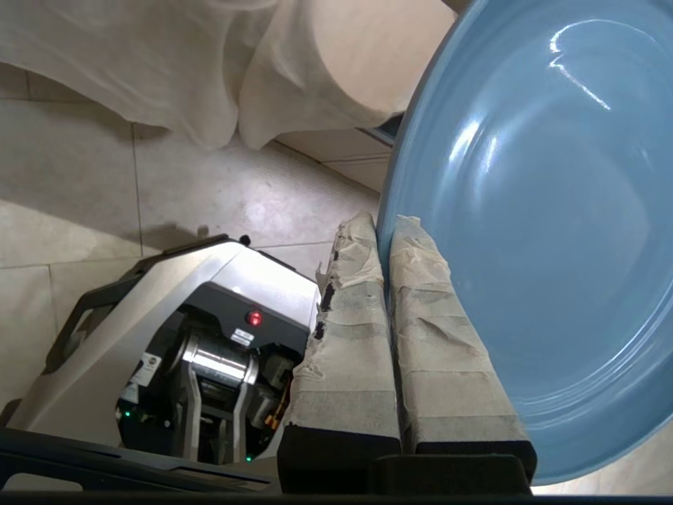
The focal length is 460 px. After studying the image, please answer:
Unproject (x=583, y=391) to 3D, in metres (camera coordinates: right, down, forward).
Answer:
(0.100, 0.056, 0.181)

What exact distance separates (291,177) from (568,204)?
102.0 cm

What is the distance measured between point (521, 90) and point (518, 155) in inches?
0.83

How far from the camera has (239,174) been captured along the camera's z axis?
109.8 cm

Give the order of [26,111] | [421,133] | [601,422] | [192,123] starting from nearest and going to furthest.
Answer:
[421,133]
[601,422]
[192,123]
[26,111]

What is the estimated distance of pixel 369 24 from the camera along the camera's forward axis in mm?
664

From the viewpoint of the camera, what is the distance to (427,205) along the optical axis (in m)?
0.144

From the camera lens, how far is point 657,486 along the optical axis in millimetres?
2146

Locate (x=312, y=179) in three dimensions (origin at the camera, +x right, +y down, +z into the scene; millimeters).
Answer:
(-62, -186, 1177)

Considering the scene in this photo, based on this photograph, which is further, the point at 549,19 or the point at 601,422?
the point at 601,422

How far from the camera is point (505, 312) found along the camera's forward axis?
0.167 meters

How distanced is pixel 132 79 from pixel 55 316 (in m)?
0.568

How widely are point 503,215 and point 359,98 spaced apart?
55.7cm

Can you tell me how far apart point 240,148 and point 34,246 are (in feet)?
1.572

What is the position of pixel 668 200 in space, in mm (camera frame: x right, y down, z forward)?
(133, -21, 179)

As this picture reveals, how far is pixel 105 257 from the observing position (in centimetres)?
99.7

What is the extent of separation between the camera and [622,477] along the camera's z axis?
6.613 feet

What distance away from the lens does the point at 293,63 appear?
0.646m

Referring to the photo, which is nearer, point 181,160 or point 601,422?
point 601,422

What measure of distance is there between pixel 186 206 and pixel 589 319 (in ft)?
3.258

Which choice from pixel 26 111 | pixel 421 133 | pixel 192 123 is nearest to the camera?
pixel 421 133

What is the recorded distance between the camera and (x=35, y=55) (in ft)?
2.121
